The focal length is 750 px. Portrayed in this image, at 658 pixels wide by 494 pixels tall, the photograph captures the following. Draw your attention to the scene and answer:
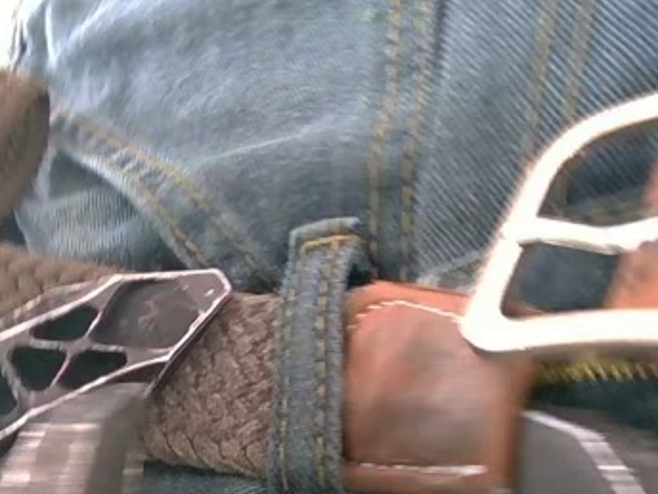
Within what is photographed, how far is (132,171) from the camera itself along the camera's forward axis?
175 mm

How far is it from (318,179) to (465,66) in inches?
1.27

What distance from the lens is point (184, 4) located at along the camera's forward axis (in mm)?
196

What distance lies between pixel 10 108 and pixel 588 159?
128 mm

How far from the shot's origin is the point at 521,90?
0.124m

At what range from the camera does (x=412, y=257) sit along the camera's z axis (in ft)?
0.417

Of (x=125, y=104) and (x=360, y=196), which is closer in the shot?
(x=360, y=196)

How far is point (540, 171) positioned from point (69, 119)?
0.141 meters

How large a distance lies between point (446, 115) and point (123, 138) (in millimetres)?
89

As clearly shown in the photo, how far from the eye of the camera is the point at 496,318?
9.5cm

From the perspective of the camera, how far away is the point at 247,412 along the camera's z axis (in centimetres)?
11.7

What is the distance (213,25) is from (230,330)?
0.089 m

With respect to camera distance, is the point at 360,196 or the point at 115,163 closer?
the point at 360,196

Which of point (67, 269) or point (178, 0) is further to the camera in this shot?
point (178, 0)

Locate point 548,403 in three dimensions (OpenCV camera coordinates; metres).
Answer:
(0.029, 0.021, 0.100)

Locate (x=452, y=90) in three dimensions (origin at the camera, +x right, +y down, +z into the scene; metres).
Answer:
(0.021, -0.026, 0.133)

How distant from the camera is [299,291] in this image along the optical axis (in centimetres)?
12.2

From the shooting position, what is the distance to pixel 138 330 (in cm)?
12.7

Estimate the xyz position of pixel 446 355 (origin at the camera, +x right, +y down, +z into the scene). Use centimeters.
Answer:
(1.6, 1.5, 10.3)

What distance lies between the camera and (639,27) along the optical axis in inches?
4.62

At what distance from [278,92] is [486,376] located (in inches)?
3.34
